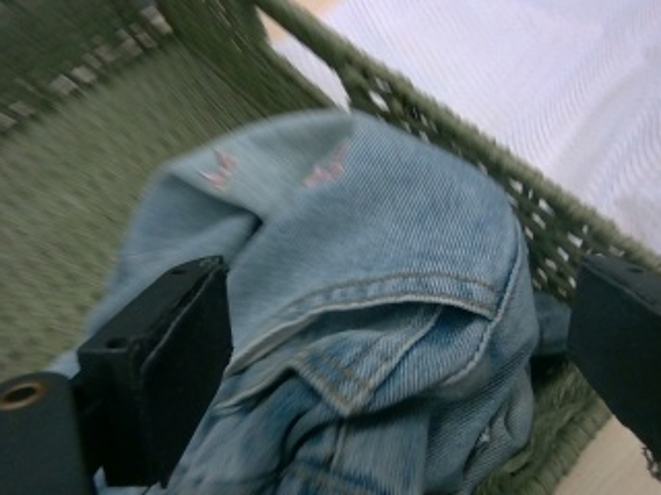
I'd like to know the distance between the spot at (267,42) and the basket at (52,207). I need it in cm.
~17.8 cm.

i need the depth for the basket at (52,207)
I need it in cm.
~31.0 cm.

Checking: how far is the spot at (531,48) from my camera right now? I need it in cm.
~32.3 cm.

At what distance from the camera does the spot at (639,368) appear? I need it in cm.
~7.2 cm.

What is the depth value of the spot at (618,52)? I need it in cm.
~31.2 cm.

